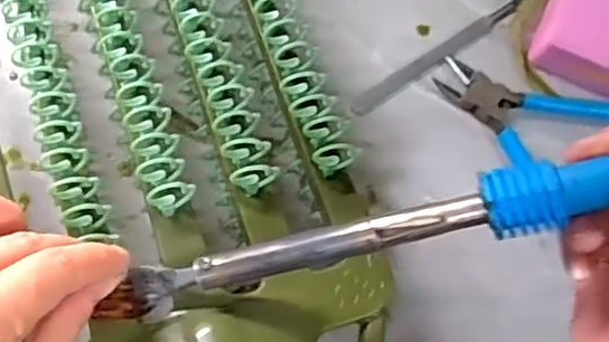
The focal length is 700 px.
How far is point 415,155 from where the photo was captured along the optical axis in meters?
0.42

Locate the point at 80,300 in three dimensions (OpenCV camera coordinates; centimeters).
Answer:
(-9.1, 5.3, 27.2)

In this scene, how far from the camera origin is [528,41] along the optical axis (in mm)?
454

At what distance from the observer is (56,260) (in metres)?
0.25

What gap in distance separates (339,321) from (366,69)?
0.17 meters

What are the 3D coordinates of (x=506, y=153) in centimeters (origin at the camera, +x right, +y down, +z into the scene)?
(11.0, -1.0, 42.7)

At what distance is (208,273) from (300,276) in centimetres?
5.1

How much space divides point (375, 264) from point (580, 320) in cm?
8.4

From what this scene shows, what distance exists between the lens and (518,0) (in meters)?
0.47

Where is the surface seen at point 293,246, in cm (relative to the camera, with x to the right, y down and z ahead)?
(-0.6, 3.1, 29.3)

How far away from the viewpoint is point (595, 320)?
29.8 centimetres

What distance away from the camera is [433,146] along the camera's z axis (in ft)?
1.40

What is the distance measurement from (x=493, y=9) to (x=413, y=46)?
5.6cm

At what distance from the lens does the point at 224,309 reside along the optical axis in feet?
1.04

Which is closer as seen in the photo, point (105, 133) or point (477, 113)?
point (105, 133)

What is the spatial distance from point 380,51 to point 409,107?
1.53 inches

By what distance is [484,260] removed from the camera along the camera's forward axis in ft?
1.29

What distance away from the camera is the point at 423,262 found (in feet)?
1.31

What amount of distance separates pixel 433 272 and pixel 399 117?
0.09 meters
